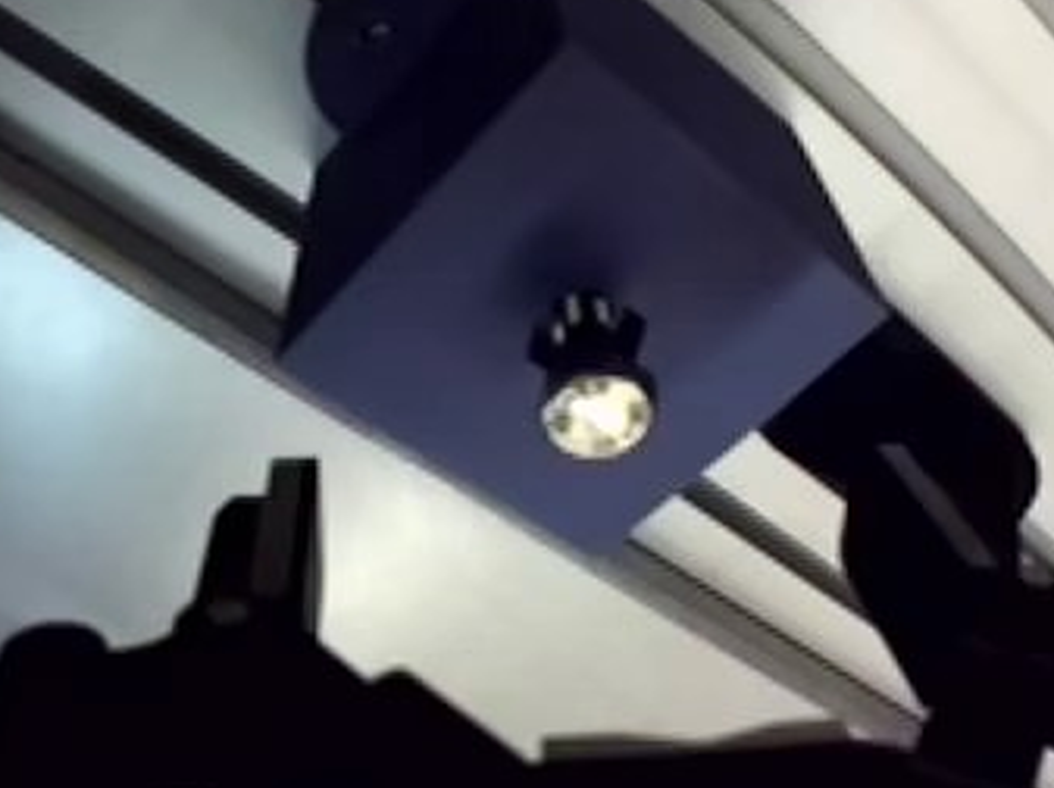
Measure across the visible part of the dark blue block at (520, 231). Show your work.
Real span ≈ 9.0 cm
Edge pixels: (377, 113), (756, 426)
Span in pixels = √((756 - 377)² + (426 - 113)²) = 492 px
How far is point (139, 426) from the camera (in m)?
0.289
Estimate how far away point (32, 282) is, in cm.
26.5
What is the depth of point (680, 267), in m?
0.187
